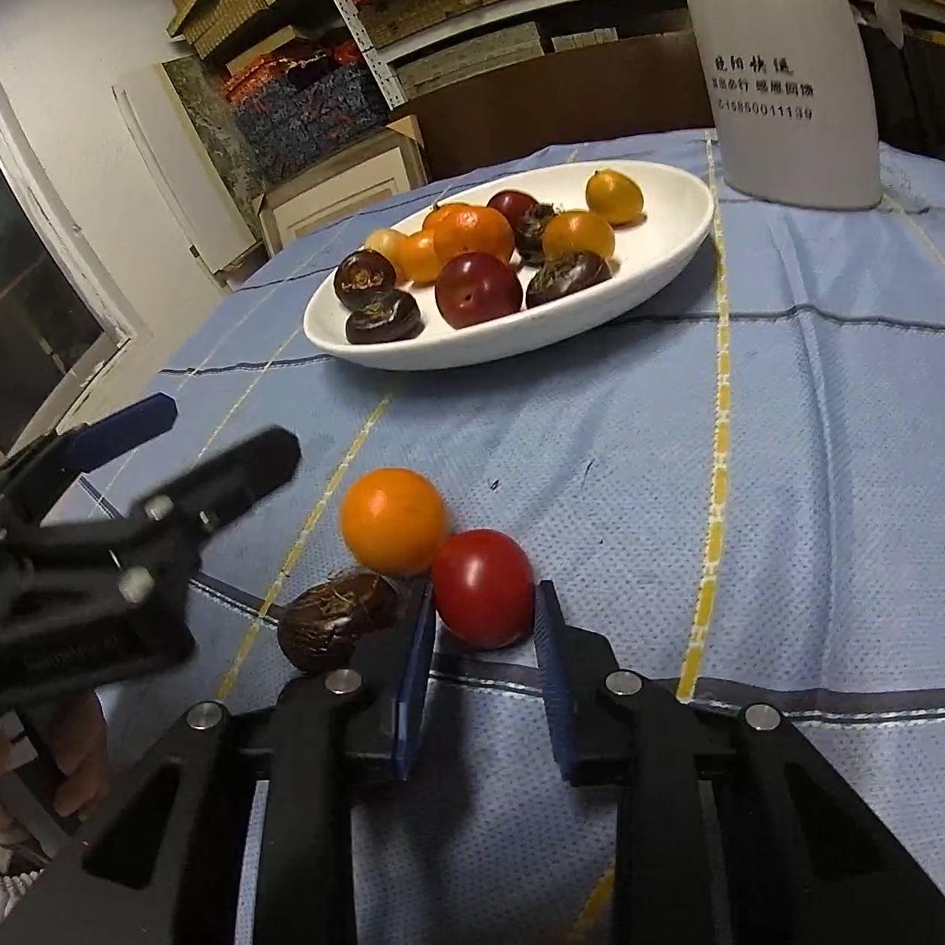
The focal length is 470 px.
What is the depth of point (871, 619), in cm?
8.9
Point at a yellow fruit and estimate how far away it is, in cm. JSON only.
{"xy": [614, 195], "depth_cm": 23.5}
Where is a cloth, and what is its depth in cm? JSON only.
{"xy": [862, 498], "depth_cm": 11.0}
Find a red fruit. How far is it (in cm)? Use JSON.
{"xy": [480, 570], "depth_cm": 11.5}
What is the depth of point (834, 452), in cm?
12.3
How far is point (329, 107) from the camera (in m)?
1.015
